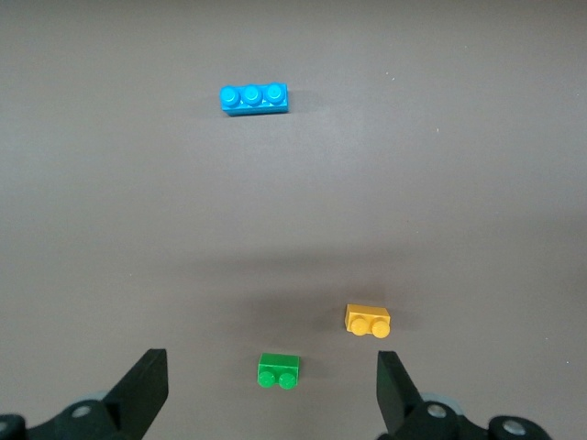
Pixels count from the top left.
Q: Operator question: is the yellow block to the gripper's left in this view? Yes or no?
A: no
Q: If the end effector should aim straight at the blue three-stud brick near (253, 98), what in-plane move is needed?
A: left by 48 mm, up by 203 mm
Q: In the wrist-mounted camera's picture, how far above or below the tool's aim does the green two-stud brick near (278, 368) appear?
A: down by 196 mm
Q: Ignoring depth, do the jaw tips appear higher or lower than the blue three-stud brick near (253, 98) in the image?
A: lower
